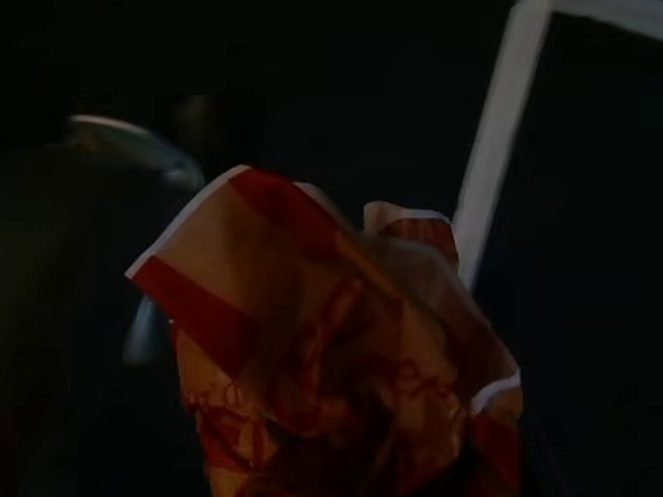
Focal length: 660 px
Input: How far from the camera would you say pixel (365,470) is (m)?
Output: Pixel (365,470) sits about 0.068 m away.
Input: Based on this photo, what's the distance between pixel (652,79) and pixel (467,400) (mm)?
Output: Around 636 mm, point to point.
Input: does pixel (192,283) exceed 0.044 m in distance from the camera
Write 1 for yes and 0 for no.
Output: 1
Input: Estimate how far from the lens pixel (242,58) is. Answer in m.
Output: Roughly 0.578 m.
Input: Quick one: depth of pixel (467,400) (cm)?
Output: Looks like 6.8 cm.
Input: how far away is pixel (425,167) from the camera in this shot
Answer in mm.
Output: I'd say 608 mm.
